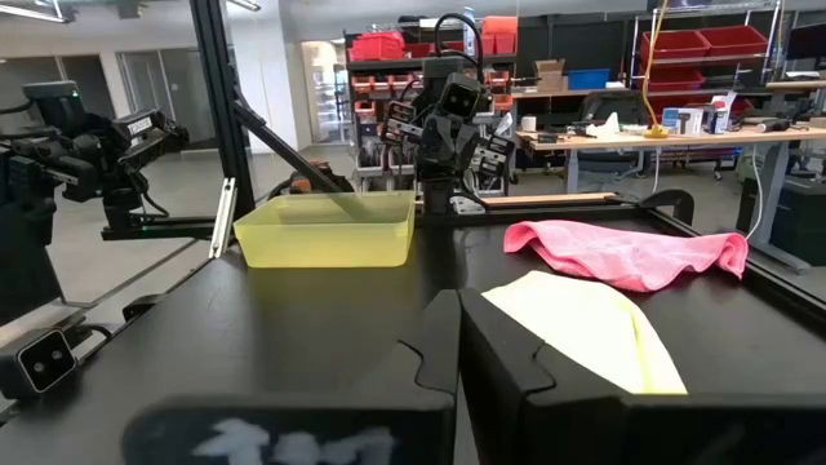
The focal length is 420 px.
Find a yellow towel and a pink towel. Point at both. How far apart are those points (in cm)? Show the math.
Yellow towel: pixel (574, 311), depth ≈ 41.2 cm
Pink towel: pixel (635, 260), depth ≈ 53.6 cm
Gap in the image plane ≈ 13.3 cm
Depth gap = 53.6 − 41.2 = 12.4 cm
Total distance = √(gap in the image plane² + depth gap²) = √(13.3² + 12.4²) = 18.2 cm
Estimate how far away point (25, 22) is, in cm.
404.5
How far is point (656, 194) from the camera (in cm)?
71.8
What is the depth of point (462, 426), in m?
0.316
